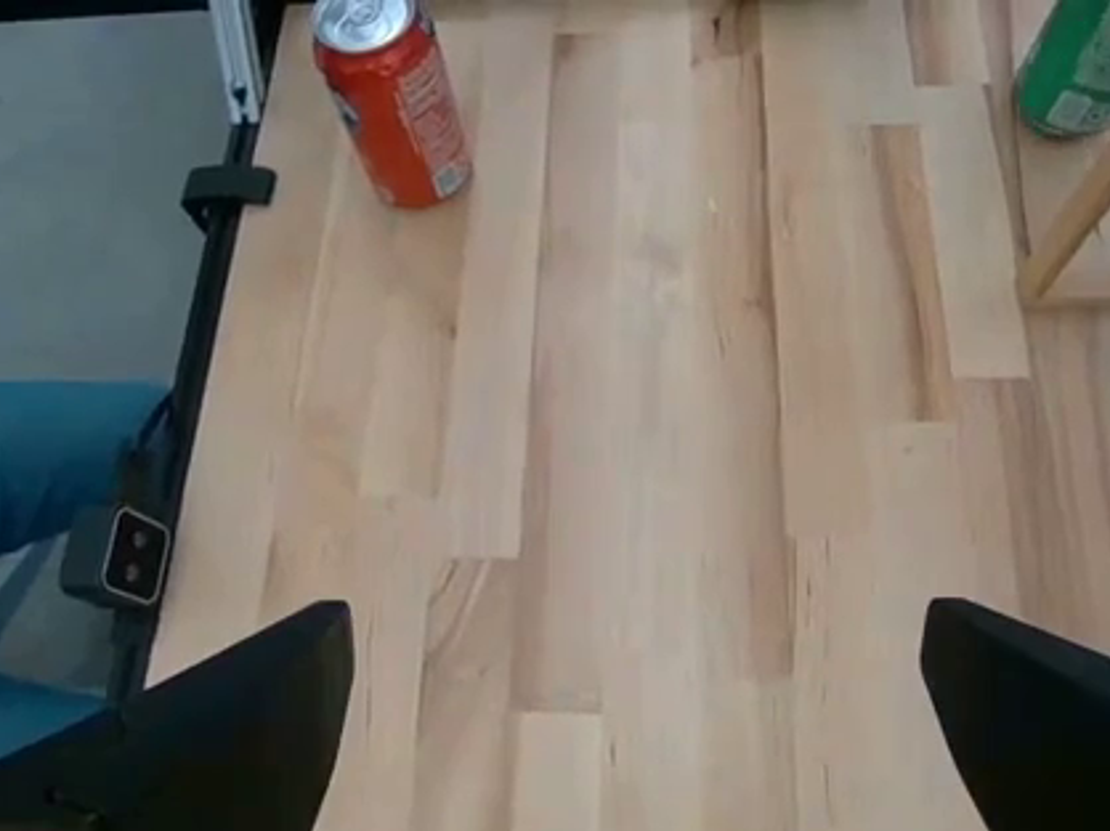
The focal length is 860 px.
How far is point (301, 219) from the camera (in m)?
0.55
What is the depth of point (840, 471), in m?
0.46
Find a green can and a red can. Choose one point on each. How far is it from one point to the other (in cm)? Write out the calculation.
Green can: pixel (1100, 41), depth ~ 45.3 cm
Red can: pixel (410, 155), depth ~ 49.3 cm
Offset in the image plane ~ 37.7 cm
Depth offset = 49.3 - 45.3 = 4.0 cm
Straight-line distance = sqrt(offset in the image plane**2 + depth offset**2) = sqrt(37.7**2 + 4.0**2) = 37.9 cm
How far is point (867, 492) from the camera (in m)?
0.45
